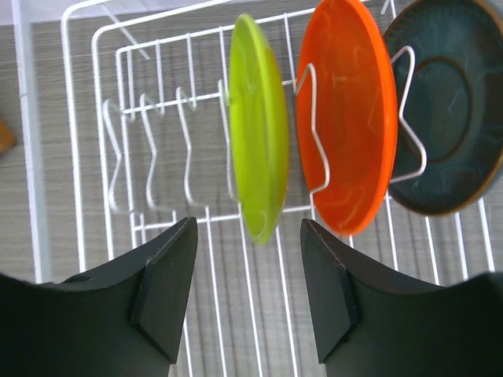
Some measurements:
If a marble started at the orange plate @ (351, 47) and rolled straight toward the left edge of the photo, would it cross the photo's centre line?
Yes

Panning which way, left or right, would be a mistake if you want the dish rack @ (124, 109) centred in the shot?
Right

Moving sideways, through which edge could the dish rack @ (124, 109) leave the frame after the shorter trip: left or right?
Left

